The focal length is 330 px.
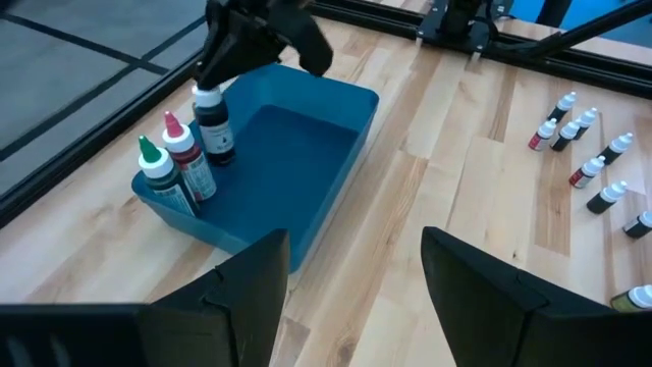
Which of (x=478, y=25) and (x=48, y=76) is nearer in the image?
(x=478, y=25)

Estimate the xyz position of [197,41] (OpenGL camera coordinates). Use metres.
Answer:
(-0.887, 0.981, -2.217)

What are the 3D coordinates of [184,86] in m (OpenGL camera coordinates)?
(-0.231, 0.161, -0.529)

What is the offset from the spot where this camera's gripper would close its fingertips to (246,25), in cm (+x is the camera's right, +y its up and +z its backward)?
(-8.1, 15.7, -17.3)

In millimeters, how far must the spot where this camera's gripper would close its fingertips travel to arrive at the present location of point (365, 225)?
272

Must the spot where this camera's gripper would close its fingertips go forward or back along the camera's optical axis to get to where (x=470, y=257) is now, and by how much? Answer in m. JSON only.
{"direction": "back", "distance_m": 0.030}

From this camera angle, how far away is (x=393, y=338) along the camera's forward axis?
0.304 meters

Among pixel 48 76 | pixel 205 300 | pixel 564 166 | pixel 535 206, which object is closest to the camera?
pixel 205 300

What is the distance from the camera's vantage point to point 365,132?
407 mm

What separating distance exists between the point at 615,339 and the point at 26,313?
6.9cm

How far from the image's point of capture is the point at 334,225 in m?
0.377

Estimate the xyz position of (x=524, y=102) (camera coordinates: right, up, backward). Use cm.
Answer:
(31.4, 13.5, -52.5)

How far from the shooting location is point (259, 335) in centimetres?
7.6

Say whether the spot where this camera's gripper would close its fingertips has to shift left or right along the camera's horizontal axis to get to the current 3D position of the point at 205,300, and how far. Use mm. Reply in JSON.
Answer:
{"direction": "left", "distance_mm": 33}

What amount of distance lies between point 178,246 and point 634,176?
58.0cm

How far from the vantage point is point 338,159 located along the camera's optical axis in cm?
43.9

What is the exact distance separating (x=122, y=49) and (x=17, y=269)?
7.556 ft

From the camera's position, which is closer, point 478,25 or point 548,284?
point 548,284

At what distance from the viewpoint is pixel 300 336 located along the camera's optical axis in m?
0.304

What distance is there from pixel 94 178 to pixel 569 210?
58.9 centimetres

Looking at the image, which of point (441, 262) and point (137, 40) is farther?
point (137, 40)

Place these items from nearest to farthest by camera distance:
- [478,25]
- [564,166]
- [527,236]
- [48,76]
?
1. [527,236]
2. [564,166]
3. [478,25]
4. [48,76]

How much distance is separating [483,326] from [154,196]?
32.2cm

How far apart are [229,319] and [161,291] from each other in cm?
31.6

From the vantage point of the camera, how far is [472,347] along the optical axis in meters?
0.076

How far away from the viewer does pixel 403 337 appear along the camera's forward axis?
305mm

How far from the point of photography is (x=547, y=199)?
0.407 meters
